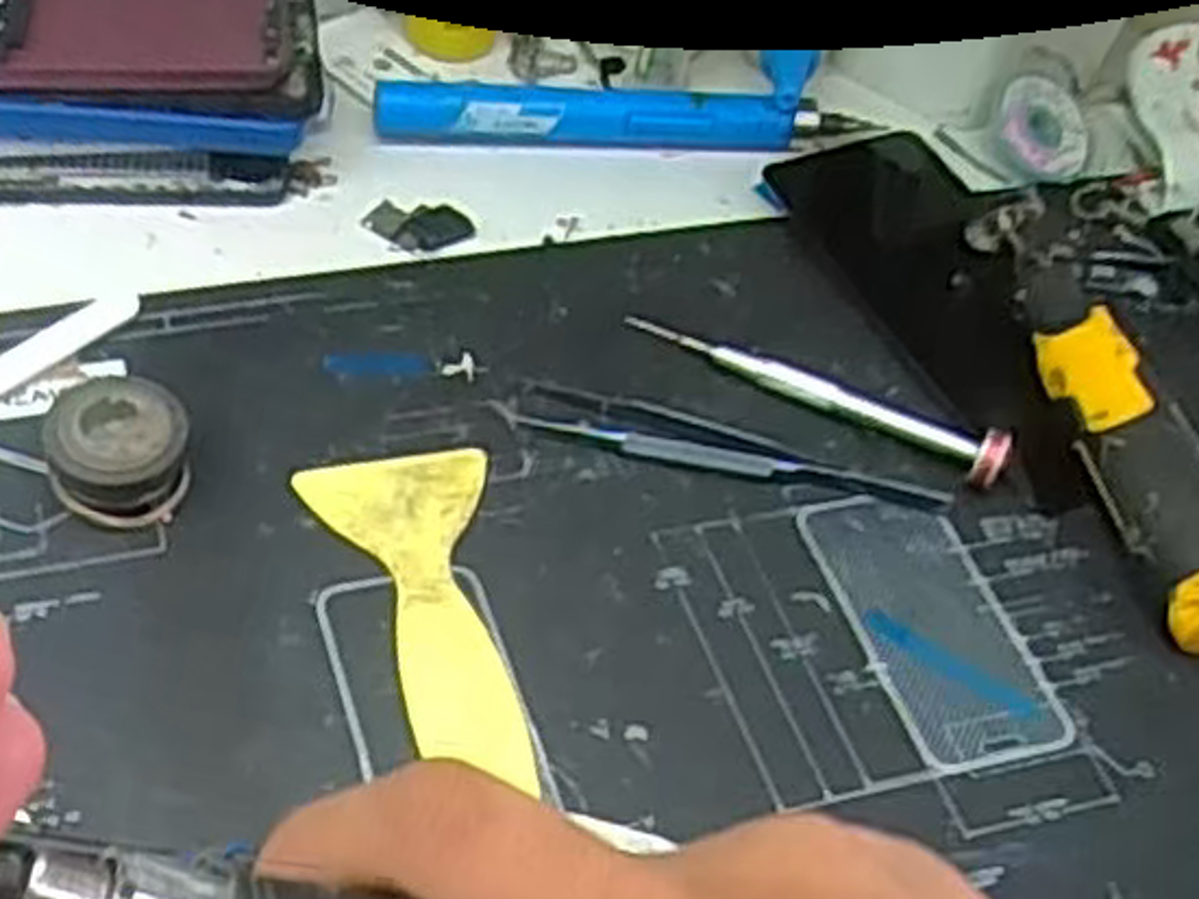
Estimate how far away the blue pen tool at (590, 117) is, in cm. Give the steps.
Edges: (372, 114), (871, 127)
Actual span parallel to the image plane ≈ 18.2 cm
Span in the image = sqrt((871 - 372)^2 + (127 - 114)^2) = 499 px
Focal length ≈ 1450 px
Distance from the camera = focal length * actual span / span in the image = 1450 * 18.2 / 499 = 52.9 cm
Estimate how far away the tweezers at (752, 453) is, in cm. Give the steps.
Edges: (510, 398), (947, 505)
Actual span parallel to the image plane ≈ 13.7 cm
Span in the image = sqrt((947 - 510)^2 + (505 - 398)^2) = 450 px
Distance from the camera = focal length * actual span / span in the image = 1450 * 13.7 / 450 = 44.1 cm
